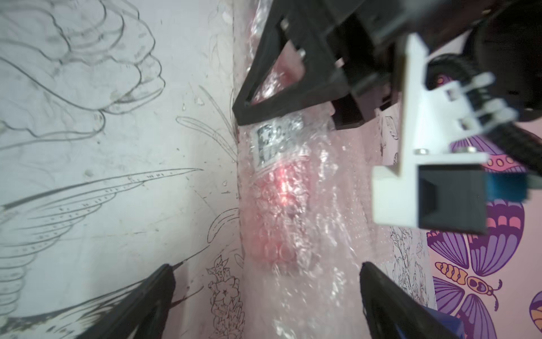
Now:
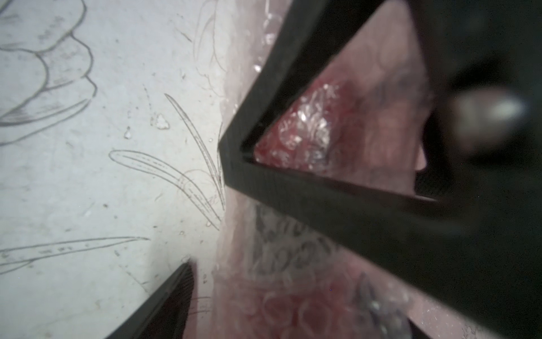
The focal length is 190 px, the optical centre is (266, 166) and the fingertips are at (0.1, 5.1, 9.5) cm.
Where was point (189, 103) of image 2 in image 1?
[212, 90]
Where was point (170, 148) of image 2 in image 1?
[206, 116]
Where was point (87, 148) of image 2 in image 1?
[164, 115]
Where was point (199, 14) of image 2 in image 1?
[209, 43]
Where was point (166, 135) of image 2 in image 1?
[203, 108]
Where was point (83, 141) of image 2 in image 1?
[162, 111]
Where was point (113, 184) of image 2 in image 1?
[180, 137]
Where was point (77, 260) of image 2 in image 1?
[167, 182]
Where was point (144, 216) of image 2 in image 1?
[198, 155]
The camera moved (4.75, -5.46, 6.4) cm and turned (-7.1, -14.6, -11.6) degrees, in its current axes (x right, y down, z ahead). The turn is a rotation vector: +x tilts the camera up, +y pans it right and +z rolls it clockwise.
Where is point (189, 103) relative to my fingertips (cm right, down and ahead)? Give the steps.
Same point in image 1: (212, 90)
Lens distortion: small
Corrected for the turn = (212, 90) rotated by (7.1, 14.6, 11.6) degrees = (279, 59)
Shift in x = 279 − 189 = 90 px
Pixels from centre = 279 − 266 = 13 px
Depth = (focal length × move right − pixels from centre × move ahead) ÷ shift = (190 × 4.75 − 13 × 6.4) ÷ 90 = (902.5 − 83.2) ÷ 90 = 819.3 ÷ 90 = 9.1 cm
Right of the camera ≈ -3.7 cm
Down from the camera ≈ -2.8 cm
From the fingertips = (right, down, depth) − fingertips = (-3.7, -2.8, 9.1) − (0.1, 5.1, 9.5) = (-3.8, -7.9, -0.4) cm
Between the fingers? no
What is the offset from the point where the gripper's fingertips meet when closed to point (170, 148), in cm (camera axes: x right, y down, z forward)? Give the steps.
Same point in image 1: (206, 116)
Lens distortion: small
Corrected for the turn = (206, 116) rotated by (7.1, 14.6, 11.6) degrees = (268, 86)
Shift in x = 268 − 170 = 98 px
Pixels from centre = 268 − 266 = 2 px
Depth = (focal length × move right − pixels from centre × move ahead) ÷ shift = (190 × 4.75 − 2 × 6.4) ÷ 98 = (902.5 − 12.8) ÷ 98 = 889.7 ÷ 98 = 9.1 cm
Right of the camera = (x − centre x) × depth ÷ focal length = (170 − 266) × 9.1 ÷ 190 = -4.6 cm
Down from the camera = (y − centre y) × depth ÷ focal length = (148 − 166) × 9.1 ÷ 190 = -0.9 cm
From the fingertips = (right, down, depth) − fingertips = (-4.6, -0.9, 9.1) − (0.1, 5.1, 9.5) = (-4.7, -6.0, -0.4) cm
Between the fingers? no
